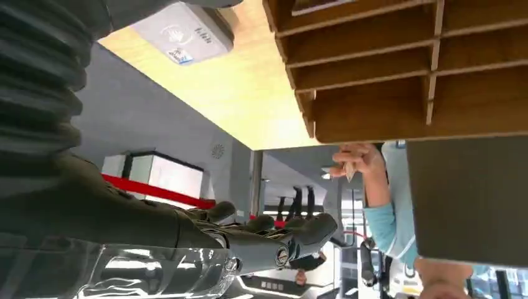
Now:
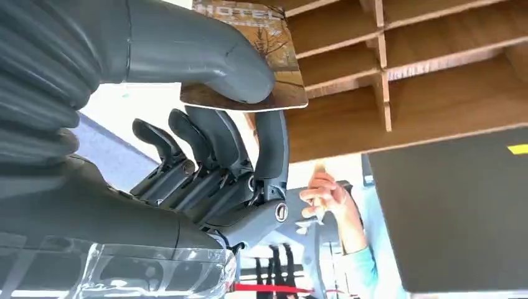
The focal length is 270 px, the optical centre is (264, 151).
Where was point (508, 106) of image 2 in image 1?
out of view
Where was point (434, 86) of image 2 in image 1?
[484, 80]
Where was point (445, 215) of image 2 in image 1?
[470, 195]
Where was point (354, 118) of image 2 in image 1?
[397, 106]
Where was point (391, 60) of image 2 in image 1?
[443, 64]
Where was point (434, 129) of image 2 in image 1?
[473, 126]
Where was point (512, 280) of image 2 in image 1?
[518, 258]
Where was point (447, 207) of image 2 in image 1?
[474, 188]
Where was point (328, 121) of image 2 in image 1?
[372, 106]
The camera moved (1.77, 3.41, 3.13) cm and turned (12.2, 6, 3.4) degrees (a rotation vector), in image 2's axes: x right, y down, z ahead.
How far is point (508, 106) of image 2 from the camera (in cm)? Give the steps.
Same point in image 1: out of view, so can't triangulate
Estimated depth ≈ 19.0 cm
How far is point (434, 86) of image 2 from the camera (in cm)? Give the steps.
Same point in image 1: (484, 80)
Lens distortion: small
With the camera's turn undone = (484, 80) rotated by (-12.2, -6, -3.4) degrees = (432, 131)
Disparity in y = 131 - 86 = 45 px
Pixels from centre = 131 - 151 = -20 px
Depth = (focal length · move down - pixels from centre · move ahead) / disparity = (270 · 3.41 - (-20) · 3.13) / 45 = (920.7 - (-62.6)) / 45 = 983.3 / 45 = 21.9 cm
